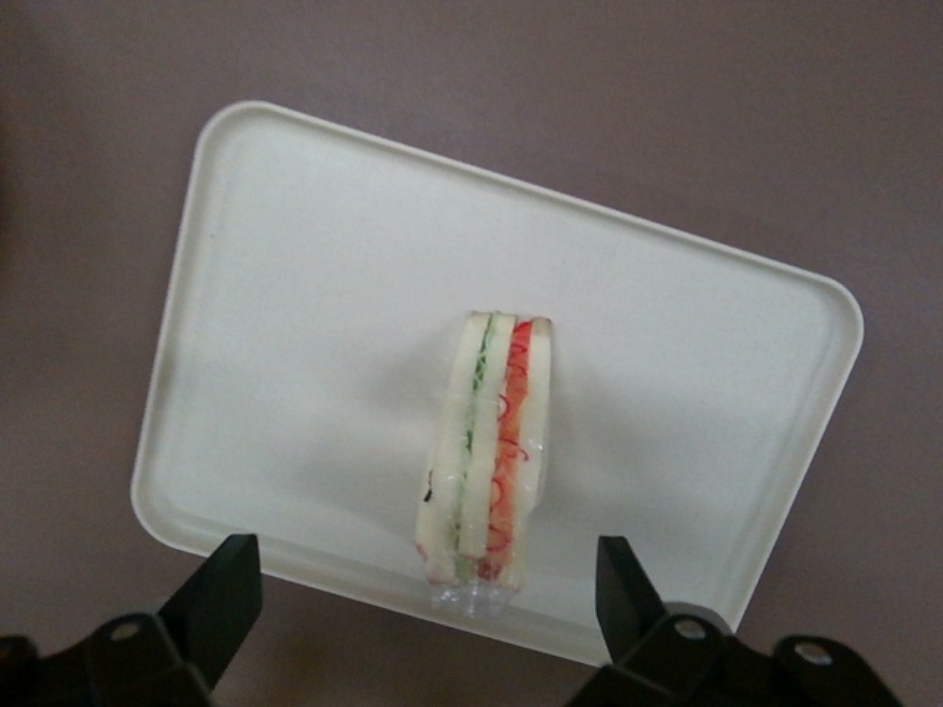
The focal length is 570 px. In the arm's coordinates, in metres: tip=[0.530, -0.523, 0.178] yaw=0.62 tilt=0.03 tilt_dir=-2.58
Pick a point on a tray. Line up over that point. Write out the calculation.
Tray: at (339, 249)
Spot straight below the gripper: (457, 419)
Offset right in the image ~ -0.066 m
Offset up in the image ~ 0.088 m
Image right, in the arm's axes = (cos(yaw), sin(yaw)) = (cos(0.62), sin(0.62)) = (0.814, 0.581)
Image up, in the arm's axes = (-sin(yaw), cos(yaw)) = (-0.581, 0.814)
Move = offset right * image right + offset up * image up = -0.066 * (0.814, 0.581) + 0.088 * (-0.581, 0.814) = (-0.105, 0.033) m
Target = tip + move = (0.530, -0.523) + (-0.105, 0.033) = (0.425, -0.490) m
Distance to move = sqrt((-0.105)**2 + 0.033**2) = 0.110 m
Lined up already (within 0.02 m)? 0.110 >= 0.02, so no
